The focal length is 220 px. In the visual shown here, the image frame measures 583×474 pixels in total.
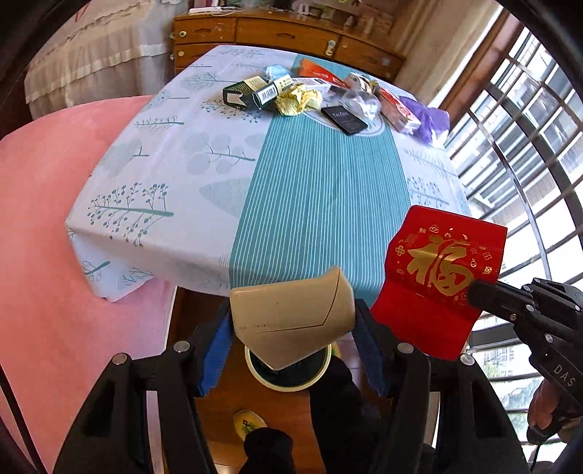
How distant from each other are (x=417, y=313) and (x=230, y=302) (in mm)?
134

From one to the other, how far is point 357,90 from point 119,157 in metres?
0.425

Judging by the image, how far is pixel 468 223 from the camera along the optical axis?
132 millimetres

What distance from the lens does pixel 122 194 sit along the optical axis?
21.0 centimetres

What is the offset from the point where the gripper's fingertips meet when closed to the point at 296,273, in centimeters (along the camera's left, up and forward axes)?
(-0.6, 0.9, 8.9)

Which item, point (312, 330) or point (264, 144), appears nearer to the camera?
point (312, 330)

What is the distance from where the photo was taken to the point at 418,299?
146 mm

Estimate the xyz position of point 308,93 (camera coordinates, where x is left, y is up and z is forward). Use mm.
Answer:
(-29, 240, 293)

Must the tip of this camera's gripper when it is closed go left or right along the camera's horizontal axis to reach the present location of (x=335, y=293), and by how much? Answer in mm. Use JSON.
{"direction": "right", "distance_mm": 21}

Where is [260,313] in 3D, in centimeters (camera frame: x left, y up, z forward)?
(1.3, -3.0, 9.7)

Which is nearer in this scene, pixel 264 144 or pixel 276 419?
pixel 264 144

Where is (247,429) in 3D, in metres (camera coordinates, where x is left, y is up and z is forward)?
(0.147, -0.622, 0.570)

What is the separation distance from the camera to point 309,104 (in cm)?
30.9

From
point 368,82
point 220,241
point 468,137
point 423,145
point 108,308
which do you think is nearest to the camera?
point 220,241

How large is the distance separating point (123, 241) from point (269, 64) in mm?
506

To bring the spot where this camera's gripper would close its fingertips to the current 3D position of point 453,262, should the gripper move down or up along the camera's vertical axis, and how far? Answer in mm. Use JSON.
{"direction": "up", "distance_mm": 24}

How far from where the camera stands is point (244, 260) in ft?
0.698

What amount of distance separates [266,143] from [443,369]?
30.4cm

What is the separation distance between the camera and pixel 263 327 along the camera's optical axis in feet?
0.317

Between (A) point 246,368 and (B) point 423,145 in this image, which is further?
(A) point 246,368

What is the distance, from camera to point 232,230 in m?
0.222

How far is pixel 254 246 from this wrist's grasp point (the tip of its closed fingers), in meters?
0.103

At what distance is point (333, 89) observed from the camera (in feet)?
1.191

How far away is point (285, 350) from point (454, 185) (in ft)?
1.512

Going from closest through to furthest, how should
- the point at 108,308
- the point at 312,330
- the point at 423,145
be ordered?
the point at 312,330 < the point at 108,308 < the point at 423,145

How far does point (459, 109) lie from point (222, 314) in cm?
115.1

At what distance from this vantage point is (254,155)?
10.58 inches
